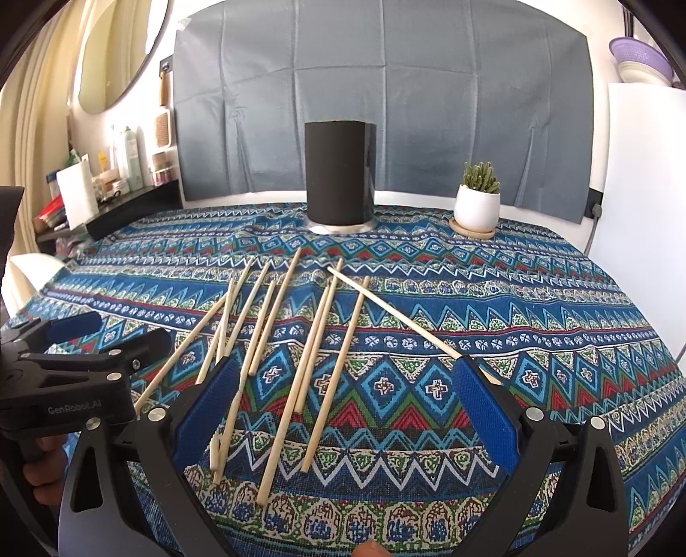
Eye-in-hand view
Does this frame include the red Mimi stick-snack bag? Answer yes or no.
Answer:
No.
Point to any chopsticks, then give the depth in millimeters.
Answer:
303,363, 171 mm
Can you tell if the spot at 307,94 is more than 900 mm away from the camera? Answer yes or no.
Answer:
No.
